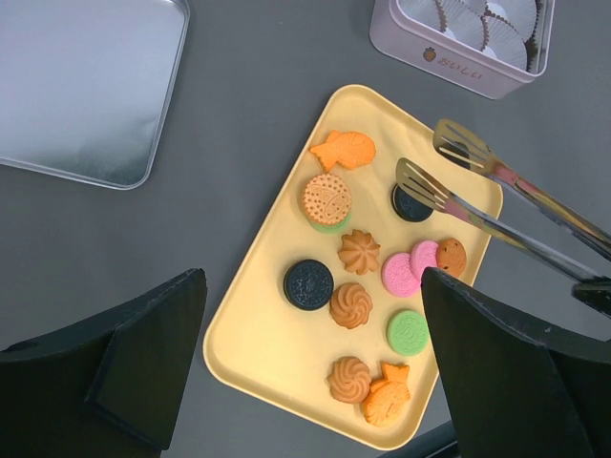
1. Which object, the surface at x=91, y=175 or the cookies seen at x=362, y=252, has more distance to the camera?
the cookies seen at x=362, y=252
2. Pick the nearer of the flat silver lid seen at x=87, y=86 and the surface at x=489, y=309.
the surface at x=489, y=309
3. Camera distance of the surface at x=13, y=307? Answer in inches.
10.9 in
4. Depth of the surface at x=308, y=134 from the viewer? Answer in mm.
359 mm
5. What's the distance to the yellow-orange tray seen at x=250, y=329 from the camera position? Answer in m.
0.324 m
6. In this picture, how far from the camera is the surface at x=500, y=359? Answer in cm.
8.5 cm
